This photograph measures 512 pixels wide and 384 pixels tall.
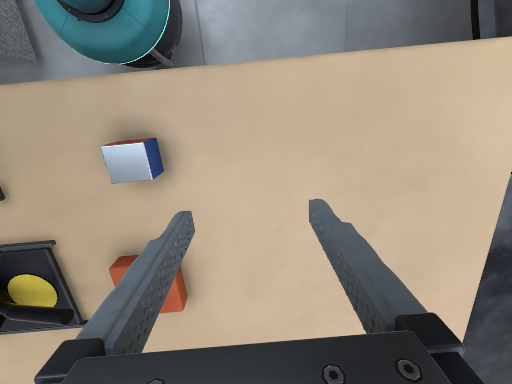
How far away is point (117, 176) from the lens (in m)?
0.306

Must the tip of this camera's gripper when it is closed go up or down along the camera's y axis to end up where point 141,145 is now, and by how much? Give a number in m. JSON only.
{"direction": "up", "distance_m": 0.074}

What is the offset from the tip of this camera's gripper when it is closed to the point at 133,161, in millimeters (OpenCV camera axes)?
(-151, -55, 133)

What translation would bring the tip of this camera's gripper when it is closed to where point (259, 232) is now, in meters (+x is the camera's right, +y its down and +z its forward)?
(0.009, 0.050, 0.223)

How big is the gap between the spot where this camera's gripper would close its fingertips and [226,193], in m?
0.203

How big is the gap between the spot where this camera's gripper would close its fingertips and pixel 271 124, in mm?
201

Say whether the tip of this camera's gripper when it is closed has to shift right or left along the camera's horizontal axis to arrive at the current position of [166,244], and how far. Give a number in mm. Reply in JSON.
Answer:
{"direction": "left", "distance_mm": 43}

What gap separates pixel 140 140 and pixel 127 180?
0.055 metres

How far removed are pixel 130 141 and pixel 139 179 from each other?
5.1 centimetres

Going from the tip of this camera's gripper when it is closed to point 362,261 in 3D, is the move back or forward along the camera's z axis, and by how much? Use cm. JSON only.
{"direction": "back", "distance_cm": 7.1}

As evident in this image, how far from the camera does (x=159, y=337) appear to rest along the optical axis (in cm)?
46.3

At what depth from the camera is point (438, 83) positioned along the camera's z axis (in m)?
0.321

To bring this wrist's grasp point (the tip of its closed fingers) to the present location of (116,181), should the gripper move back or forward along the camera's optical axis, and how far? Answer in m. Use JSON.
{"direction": "forward", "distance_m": 0.141}

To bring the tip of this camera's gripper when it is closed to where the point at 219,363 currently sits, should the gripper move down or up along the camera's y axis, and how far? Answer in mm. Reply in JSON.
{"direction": "down", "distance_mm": 21}

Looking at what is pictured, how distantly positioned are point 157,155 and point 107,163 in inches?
2.40

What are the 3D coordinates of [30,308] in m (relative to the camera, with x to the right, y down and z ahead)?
(-0.336, 0.174, 0.355)

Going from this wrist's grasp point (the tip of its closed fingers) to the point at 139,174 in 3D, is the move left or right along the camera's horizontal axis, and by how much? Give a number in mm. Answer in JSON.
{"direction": "left", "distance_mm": 146}

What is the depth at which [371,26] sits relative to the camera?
98.4 centimetres

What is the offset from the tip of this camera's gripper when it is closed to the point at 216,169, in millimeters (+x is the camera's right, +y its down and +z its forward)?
(-55, -50, 185)

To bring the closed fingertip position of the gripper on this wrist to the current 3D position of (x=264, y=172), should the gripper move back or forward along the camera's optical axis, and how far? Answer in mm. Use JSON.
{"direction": "forward", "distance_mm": 189}
